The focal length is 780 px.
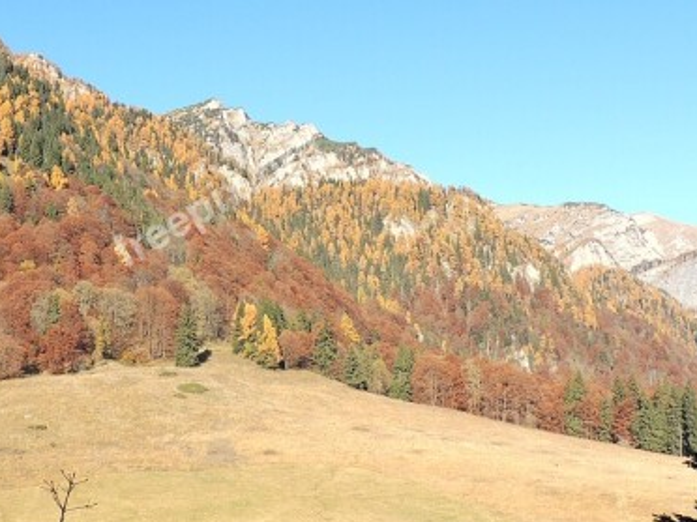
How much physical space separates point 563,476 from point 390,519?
2109 centimetres

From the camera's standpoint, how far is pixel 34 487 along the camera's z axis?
67747 millimetres

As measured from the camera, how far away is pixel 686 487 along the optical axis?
242 feet

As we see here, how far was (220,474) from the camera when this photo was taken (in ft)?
242

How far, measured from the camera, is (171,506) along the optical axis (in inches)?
2565

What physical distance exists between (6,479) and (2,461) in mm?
4519

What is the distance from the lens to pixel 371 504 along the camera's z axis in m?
68.6

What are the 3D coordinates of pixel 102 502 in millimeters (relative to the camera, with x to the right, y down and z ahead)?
(-21275, 20756, 64791)

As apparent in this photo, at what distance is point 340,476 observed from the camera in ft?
249

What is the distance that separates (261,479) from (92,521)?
1756 cm

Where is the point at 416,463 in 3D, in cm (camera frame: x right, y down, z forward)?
(656, 2073, 8082)

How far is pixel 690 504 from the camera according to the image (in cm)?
6530

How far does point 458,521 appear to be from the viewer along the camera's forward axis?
2612 inches

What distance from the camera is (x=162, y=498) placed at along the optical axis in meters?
66.7

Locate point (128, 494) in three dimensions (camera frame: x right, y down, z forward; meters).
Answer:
(-19.61, 20.72, 66.99)
